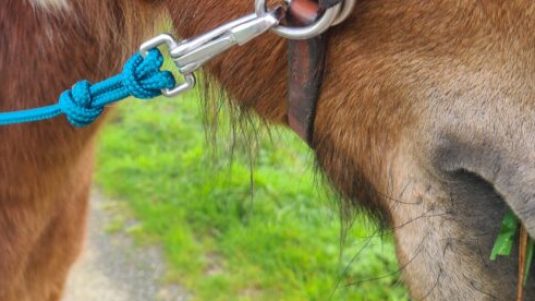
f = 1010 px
Please identify which of the knot in rope at <117, 88> and pixel <491, 172> is nearest the camera. Answer: pixel <491, 172>
What is the distance between the knot in rope at <117, 88> and pixel <491, 172>, measured point to point? A rough figure will do. Answer: around 277mm
how far away is pixel <511, 169> from the camera in this shot
A rough figure will do. Answer: around 549mm
What depth does the camera see pixel <67, 20> at? A rough figure will do. Answer: around 755mm
Tell me if pixel <138, 63> is nearer to the camera than 1700mm. (yes/no) Answer: yes
Can you estimate how far pixel <67, 20> is from pixel <511, 169>? A rough figure will do. Answer: around 352mm
